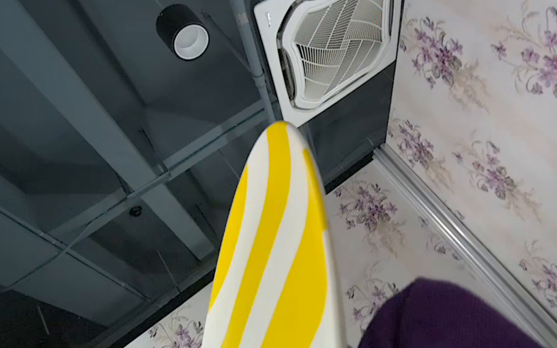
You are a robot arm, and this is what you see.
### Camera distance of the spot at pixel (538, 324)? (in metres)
0.7

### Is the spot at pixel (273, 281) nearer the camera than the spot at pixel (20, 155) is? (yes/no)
yes

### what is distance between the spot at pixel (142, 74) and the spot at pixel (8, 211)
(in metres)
1.0

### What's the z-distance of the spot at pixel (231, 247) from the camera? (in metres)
0.2

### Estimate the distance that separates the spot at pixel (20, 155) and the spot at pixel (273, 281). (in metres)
3.0

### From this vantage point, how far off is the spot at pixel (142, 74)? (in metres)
2.8

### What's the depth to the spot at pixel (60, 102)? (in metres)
2.1

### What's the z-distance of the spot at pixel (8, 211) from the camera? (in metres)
2.4

